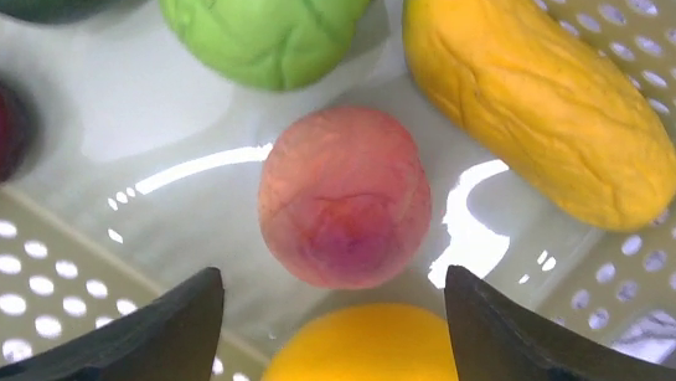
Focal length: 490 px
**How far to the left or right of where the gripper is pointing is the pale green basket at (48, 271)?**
Left: 12 centimeters

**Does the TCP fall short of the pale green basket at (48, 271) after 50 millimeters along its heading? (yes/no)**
No

